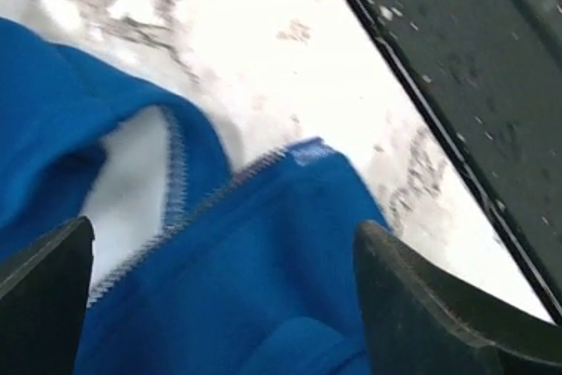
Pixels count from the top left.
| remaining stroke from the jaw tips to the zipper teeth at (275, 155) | 5 centimetres |
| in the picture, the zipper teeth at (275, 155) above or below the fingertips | Above |
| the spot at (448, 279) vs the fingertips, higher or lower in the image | Lower |
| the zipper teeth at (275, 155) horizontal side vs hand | Right |
